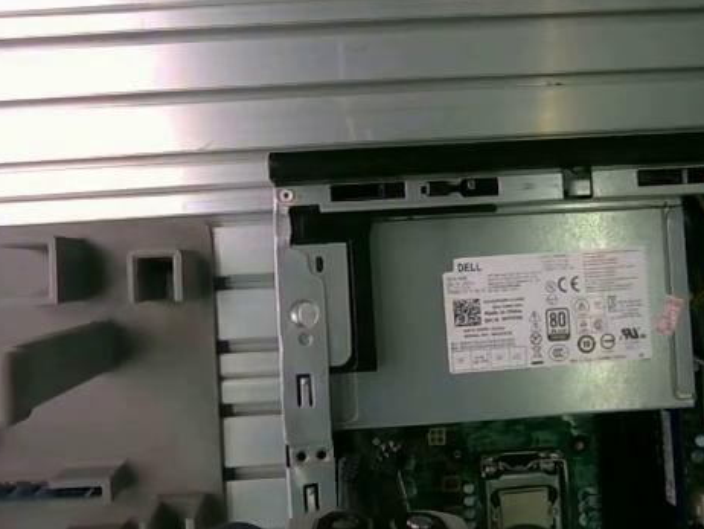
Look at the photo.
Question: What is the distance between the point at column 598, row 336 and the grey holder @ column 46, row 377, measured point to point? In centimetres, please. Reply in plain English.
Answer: Roughly 23.3 centimeters.

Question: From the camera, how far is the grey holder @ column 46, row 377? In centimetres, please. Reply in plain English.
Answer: It's about 26.7 centimeters away.

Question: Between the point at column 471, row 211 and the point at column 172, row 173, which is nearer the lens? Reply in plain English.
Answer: Closer: the point at column 471, row 211

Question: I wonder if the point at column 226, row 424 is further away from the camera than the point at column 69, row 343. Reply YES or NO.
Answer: YES

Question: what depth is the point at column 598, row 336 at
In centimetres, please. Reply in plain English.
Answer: The camera is 22.9 centimeters from the point at column 598, row 336.

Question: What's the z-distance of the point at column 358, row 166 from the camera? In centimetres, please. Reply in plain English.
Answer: Looks like 21.2 centimeters.

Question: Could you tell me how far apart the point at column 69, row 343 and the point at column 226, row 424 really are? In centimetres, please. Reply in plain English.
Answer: The distance is about 11.5 centimeters.

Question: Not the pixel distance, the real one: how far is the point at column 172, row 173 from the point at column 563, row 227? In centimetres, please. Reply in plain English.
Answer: 24.6 centimeters or so.

